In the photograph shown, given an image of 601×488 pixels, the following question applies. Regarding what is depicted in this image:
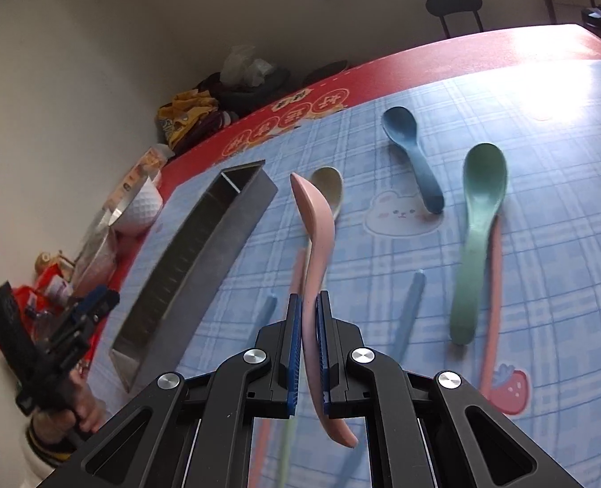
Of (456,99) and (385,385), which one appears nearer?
(385,385)

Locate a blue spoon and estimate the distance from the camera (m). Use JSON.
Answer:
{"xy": [411, 151], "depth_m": 0.211}

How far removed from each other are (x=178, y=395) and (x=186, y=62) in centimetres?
156.5

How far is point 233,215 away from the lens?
27.6cm

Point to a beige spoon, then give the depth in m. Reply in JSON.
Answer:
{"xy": [330, 187], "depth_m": 0.250}

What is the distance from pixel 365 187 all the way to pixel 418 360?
16.1 centimetres

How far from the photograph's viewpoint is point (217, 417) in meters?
0.06

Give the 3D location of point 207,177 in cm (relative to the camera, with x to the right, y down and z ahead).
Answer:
(-18.2, -12.9, 50.4)

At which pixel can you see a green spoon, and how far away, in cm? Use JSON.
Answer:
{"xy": [477, 227], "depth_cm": 14.3}

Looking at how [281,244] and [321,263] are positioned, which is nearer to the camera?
[321,263]

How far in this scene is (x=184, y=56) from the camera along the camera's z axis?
1.11 metres

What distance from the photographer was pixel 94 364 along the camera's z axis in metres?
0.35

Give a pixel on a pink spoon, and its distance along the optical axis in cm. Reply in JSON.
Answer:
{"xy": [317, 227], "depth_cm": 13.2}

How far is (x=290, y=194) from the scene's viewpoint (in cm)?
30.5

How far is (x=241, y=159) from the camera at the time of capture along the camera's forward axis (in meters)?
0.46

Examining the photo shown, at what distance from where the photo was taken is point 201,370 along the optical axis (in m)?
0.22

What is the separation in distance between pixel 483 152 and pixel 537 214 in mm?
62

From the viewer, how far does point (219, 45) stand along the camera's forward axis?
105.4cm

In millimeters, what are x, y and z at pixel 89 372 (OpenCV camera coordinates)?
(-378, 231, 344)

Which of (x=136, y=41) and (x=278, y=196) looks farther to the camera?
(x=136, y=41)

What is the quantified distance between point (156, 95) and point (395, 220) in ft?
4.08
